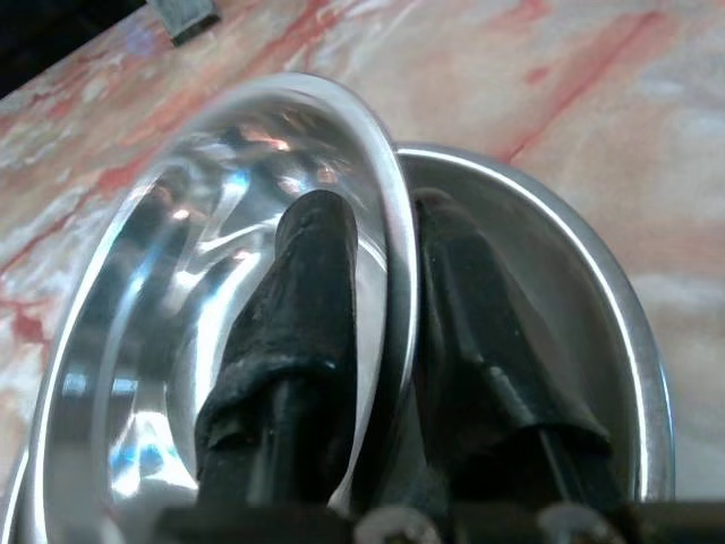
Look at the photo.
Query: Say how far pixel [116, 453] is from pixel [704, 303]. Report lengths in centimeters.
Result: 18.4
Query: Which object has the greater depth, pixel [704, 303] or pixel [218, 390]?
Result: pixel [704, 303]
Query: Depth to pixel [78, 290], please. Report lengths in centimeters.
Result: 16.7
Query: Estimate depth: pixel [689, 445]. Report lengths in centimeters.
Result: 9.5
Query: What's the range from the camera to pixel [116, 453]? Report lengths in centimeters.
Result: 14.9
